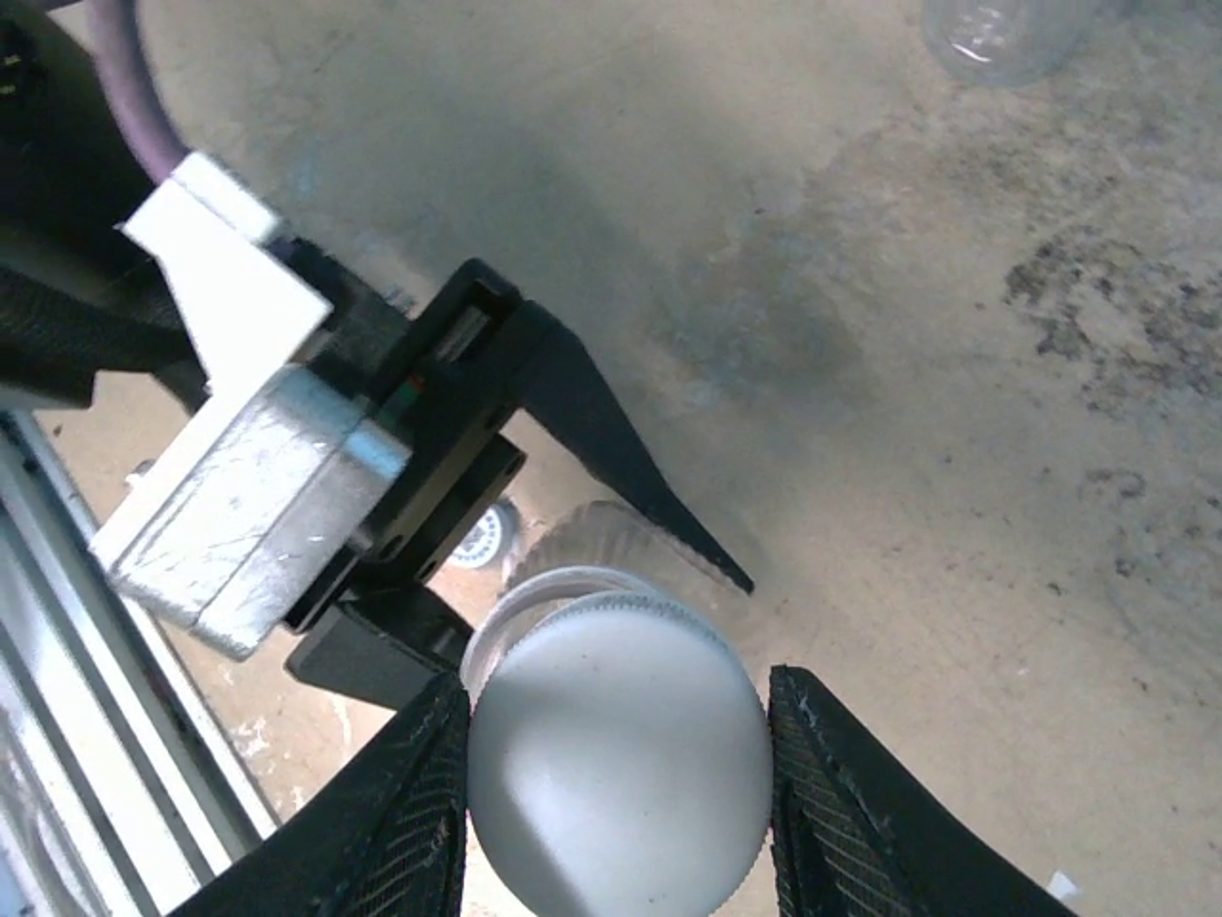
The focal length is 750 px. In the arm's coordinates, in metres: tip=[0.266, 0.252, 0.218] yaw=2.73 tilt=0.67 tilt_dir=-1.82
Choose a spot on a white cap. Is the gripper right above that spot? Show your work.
White cap: pixel (613, 767)
Spot straight below the gripper: (622, 709)
Error right in the image ≈ 0.000 m
Error up in the image ≈ -0.005 m
Image right, in the arm's axes = (cos(yaw), sin(yaw)) = (cos(2.73), sin(2.73)) = (-0.916, 0.400)
Image up, in the arm's axes = (-sin(yaw), cos(yaw)) = (-0.400, -0.916)
Move = error right * image right + error up * image up = 0.000 * (-0.916, 0.400) + (-0.005) * (-0.400, -0.916) = (0.002, 0.005) m
Goal = tip + move = (0.266, 0.252) + (0.002, 0.005) = (0.268, 0.257) m
Distance to move = sqrt(0.002^2 + 0.005^2) = 0.005 m
Lined up (within 0.02 m)? 0.005 < 0.02, so yes
